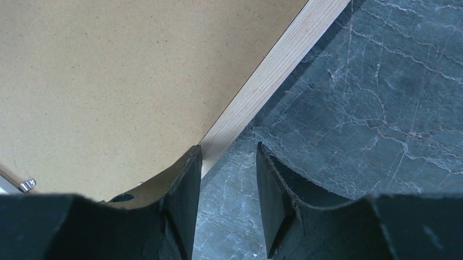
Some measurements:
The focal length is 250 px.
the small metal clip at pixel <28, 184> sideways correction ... Left 17 cm
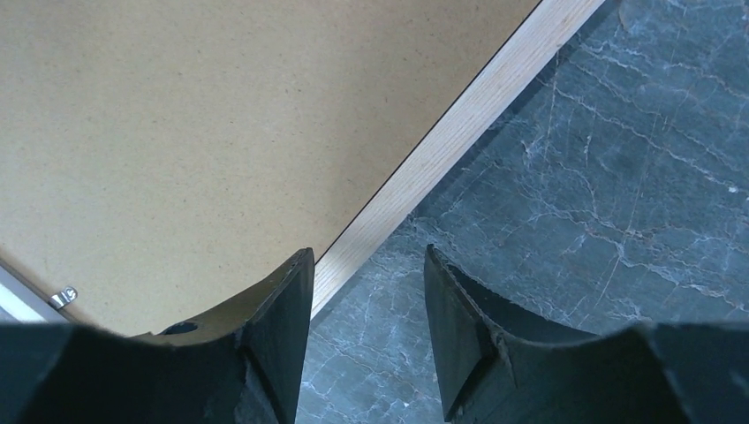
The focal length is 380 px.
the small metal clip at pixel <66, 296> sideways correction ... Left 17 cm
